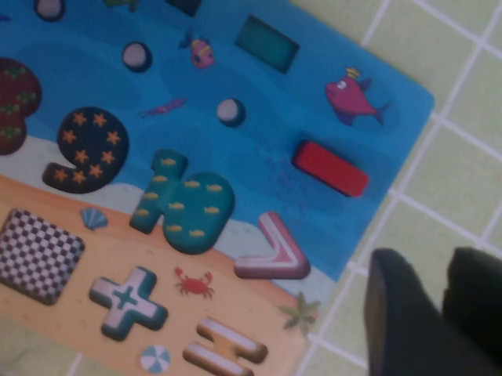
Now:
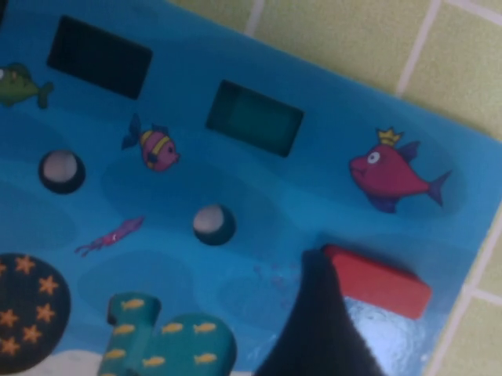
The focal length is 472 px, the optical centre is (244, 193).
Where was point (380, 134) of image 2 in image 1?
[347, 69]
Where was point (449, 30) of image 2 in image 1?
[401, 11]
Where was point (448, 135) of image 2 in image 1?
[393, 80]
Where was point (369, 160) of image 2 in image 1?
[338, 86]
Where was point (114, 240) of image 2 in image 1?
[164, 111]
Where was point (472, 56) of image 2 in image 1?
[414, 30]
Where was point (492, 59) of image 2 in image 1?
[427, 34]
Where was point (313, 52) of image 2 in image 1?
[313, 10]
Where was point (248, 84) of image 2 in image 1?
[268, 22]
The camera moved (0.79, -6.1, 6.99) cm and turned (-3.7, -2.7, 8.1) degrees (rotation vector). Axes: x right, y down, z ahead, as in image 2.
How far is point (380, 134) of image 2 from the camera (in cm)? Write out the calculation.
In image 1: (347, 69)
Lens distortion: small
Corrected for the turn = (347, 69) rotated by (3.7, 2.7, -8.1) degrees = (351, 19)
Shift in y = 19 - 134 = -115 px
Pixels from centre = 19 - 193 = -174 px
Depth = (focal length × move down - pixels from centre × move ahead) / shift = (472 × (-6.1) - (-174) × 6.99) / (-115) = (-2879.2 - (-1216.26)) / (-115) = -1662.94 / (-115) = 14.5 cm
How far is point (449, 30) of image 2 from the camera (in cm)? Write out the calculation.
In image 1: (401, 11)
Lens distortion: small
Corrected for the turn = (401, 11) rotated by (3.7, 2.7, -8.1) degrees = (400, -51)
Shift in y = -51 - 30 = -81 px
Pixels from centre = -51 - 193 = -244 px
Depth = (focal length × move down - pixels from centre × move ahead) / shift = (472 × (-6.1) - (-244) × 6.99) / (-81) = (-2879.2 - (-1705.56)) / (-81) = -1173.64 / (-81) = 14.5 cm
